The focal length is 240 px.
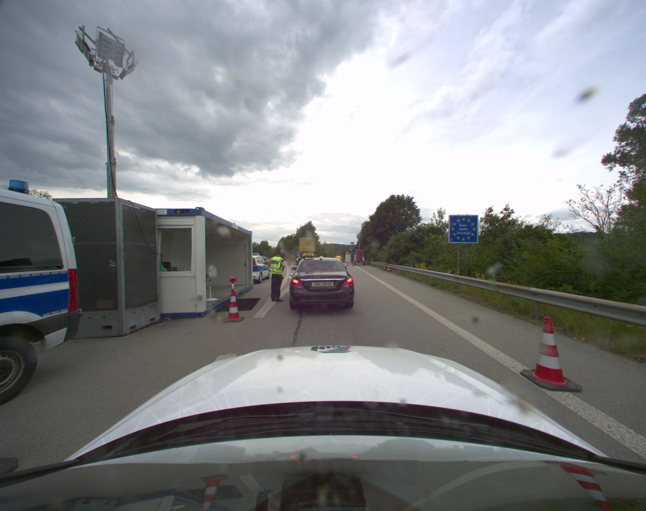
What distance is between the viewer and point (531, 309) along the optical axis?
5979 mm

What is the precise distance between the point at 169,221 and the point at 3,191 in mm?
3518

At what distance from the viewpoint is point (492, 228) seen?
15807 mm

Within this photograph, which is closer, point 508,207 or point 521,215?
point 508,207

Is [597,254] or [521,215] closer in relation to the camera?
[597,254]

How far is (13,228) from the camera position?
278cm

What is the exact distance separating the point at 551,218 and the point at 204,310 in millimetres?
16969

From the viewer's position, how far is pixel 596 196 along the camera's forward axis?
824 cm

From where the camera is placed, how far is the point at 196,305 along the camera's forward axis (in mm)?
6197

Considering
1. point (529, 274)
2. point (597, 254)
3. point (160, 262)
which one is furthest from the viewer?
point (529, 274)

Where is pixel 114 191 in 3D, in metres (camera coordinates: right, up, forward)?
(-4.72, 1.36, 5.35)

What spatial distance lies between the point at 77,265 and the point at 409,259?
909 inches

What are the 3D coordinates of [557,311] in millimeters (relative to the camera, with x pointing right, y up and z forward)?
(5072, -1246, 5328)

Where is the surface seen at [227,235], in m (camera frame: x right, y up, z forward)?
(-4.96, 0.93, 12.03)

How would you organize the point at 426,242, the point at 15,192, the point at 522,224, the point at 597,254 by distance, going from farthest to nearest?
the point at 426,242 > the point at 522,224 > the point at 597,254 > the point at 15,192

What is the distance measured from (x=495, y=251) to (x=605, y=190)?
432 cm

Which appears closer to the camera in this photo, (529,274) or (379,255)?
(529,274)

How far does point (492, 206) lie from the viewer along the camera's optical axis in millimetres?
13483

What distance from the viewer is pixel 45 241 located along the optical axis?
304cm

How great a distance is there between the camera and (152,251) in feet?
18.6

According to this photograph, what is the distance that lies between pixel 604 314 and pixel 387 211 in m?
38.0

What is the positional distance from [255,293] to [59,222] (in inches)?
283

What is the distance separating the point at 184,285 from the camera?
20.3 ft
